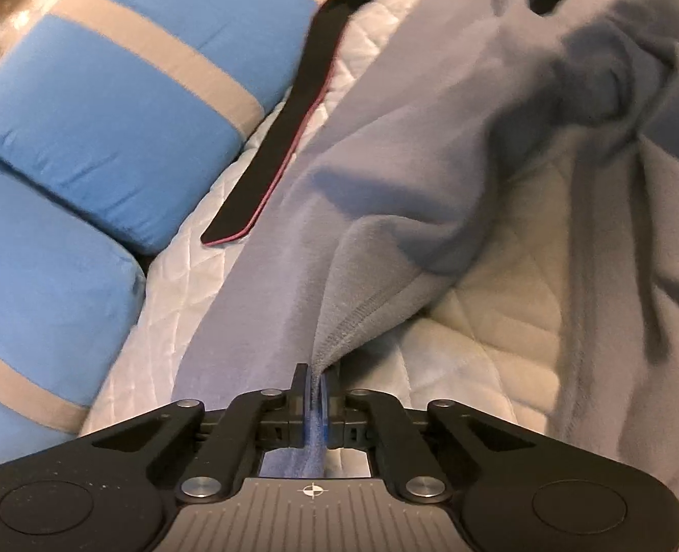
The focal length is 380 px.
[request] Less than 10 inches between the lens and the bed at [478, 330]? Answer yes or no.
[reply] yes
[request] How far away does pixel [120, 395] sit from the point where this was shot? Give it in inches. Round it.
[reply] 12 inches
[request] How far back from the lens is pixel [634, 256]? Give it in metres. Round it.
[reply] 0.12 metres
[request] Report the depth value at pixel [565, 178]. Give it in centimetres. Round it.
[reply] 16 centimetres
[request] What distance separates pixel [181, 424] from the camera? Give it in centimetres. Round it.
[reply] 8 centimetres
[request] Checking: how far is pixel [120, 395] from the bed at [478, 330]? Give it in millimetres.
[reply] 310 millimetres
